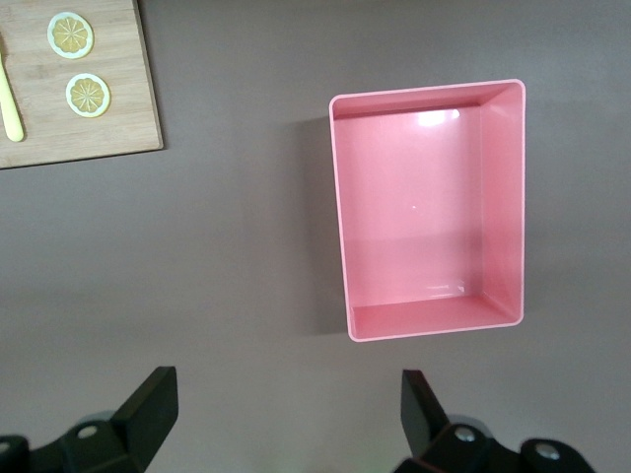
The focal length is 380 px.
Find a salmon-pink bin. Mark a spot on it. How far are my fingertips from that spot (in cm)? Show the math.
Where the fingertips would meet: at (292, 376), depth ≈ 16.4 cm
Salmon-pink bin: at (430, 158), depth ≈ 57.1 cm
Ahead = object depth − fingertip depth = 57.1 − 16.4 = 40.7 cm
Right of the fingertips ≈ 17.9 cm
Down from the fingertips ≈ -18.0 cm
Total distance = √(ahead² + right² + down²) = √(40.7² + 17.9² + (-18.0)²) = 48.0 cm
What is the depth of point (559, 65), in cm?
54.9
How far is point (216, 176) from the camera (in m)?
0.570
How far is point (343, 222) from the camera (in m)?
0.587
